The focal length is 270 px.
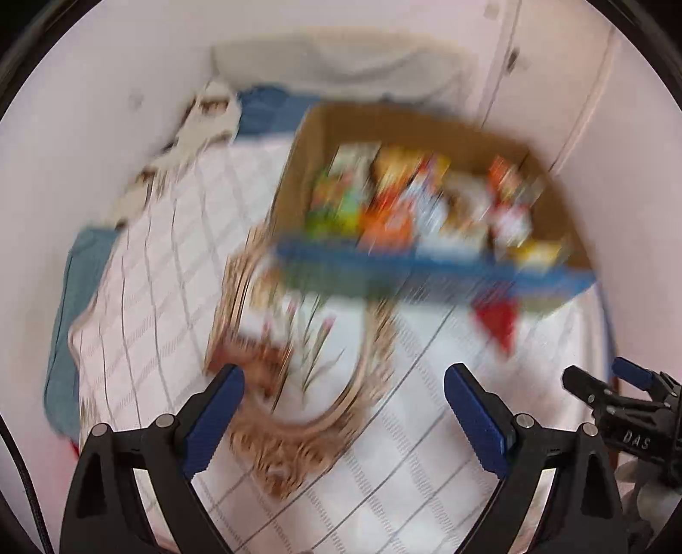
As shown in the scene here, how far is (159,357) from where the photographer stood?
0.21m

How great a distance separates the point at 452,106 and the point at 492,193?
126.9 cm

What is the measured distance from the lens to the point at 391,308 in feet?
0.80

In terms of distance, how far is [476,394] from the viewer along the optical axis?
0.08m

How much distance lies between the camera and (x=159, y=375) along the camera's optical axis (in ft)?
0.66

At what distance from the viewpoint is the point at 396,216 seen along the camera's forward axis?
25.8cm

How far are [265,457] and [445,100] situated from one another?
1.58 metres

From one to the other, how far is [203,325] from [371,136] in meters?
0.29

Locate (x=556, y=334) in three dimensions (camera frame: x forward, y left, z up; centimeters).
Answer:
(21.2, -23.5, -6.0)

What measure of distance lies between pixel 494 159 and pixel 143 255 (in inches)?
19.02

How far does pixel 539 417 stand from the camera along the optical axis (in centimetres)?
17.4

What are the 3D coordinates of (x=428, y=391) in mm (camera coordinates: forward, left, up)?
(200, -75, -96)

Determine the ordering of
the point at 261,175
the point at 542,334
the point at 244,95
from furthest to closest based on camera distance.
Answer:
1. the point at 244,95
2. the point at 261,175
3. the point at 542,334

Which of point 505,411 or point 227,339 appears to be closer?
point 505,411

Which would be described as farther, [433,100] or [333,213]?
[433,100]

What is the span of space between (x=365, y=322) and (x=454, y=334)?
0.278ft

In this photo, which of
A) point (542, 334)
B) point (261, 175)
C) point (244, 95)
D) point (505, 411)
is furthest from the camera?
point (244, 95)

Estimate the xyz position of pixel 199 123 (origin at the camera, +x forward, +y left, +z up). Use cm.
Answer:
(83.0, 57.4, 63.1)

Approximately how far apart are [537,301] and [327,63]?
1369 millimetres

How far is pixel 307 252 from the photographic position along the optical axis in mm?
173

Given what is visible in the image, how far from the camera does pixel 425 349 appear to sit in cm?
21.9

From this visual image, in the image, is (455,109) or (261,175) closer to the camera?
(261,175)

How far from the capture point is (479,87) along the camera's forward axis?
1036 millimetres
